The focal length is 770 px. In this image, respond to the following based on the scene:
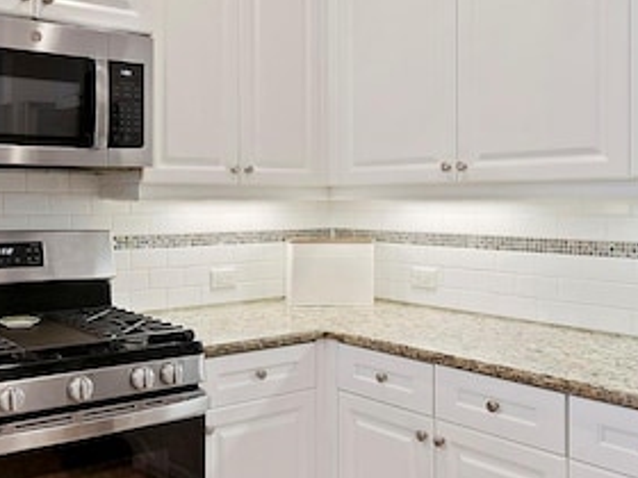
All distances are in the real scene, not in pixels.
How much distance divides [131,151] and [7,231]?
49 cm

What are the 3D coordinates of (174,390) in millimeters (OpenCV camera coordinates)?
(-403, 415, 2098)

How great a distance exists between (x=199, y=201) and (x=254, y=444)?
0.87 metres

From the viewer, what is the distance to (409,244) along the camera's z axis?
3100mm

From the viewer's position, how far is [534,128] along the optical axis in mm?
2314

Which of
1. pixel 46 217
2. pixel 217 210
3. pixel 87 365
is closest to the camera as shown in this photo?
pixel 87 365

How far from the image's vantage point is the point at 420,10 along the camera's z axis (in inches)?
102

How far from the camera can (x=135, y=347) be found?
78.8 inches

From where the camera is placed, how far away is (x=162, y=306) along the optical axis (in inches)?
110

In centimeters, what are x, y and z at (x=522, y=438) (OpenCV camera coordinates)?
(50, 49, 202)

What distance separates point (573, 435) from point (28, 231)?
1676mm

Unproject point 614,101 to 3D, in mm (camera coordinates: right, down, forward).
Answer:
(773, -371, 2143)

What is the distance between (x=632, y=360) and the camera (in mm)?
2142

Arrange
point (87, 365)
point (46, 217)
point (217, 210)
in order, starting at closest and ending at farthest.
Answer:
point (87, 365), point (46, 217), point (217, 210)

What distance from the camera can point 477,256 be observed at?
2874mm

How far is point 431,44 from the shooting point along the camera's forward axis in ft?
8.44

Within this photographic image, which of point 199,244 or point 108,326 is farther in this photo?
point 199,244

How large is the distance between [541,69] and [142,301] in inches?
59.9

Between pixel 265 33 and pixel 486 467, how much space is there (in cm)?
159

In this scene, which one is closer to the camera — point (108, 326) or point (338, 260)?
point (108, 326)

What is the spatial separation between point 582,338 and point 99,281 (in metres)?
1.54

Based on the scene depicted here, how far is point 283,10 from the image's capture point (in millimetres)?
2774
